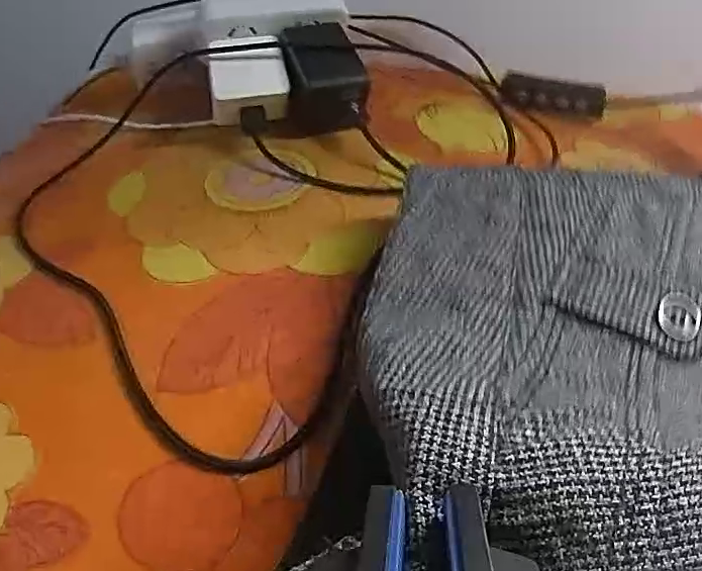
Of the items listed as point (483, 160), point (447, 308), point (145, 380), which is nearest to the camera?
point (447, 308)

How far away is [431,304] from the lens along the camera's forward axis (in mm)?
177

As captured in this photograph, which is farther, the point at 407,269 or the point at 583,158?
the point at 583,158

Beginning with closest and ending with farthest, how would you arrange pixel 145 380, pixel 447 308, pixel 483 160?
pixel 447 308, pixel 145 380, pixel 483 160

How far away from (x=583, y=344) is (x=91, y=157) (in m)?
0.31

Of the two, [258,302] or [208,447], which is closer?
[208,447]

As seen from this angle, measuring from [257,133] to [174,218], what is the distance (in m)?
0.08

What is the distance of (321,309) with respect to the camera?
0.797 feet

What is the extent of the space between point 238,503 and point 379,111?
263mm

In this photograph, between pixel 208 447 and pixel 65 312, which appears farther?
pixel 65 312

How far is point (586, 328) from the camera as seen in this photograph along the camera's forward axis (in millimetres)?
161

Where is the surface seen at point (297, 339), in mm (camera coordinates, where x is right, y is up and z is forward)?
(-20, -20, 231)

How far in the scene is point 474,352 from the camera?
157 mm

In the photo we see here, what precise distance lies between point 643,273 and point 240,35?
0.28m

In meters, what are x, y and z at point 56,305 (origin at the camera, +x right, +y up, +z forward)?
(-0.129, -0.006, 0.252)

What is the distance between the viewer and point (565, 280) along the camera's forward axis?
0.18m

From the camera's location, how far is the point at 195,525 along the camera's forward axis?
0.572 ft

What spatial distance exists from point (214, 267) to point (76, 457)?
103mm

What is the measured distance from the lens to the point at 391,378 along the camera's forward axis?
5.94 inches

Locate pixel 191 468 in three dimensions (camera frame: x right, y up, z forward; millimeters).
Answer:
(-52, -57, 189)

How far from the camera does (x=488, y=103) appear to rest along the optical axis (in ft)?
1.26

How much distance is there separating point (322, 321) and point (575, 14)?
1.033ft

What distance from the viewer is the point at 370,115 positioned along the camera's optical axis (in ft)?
1.21
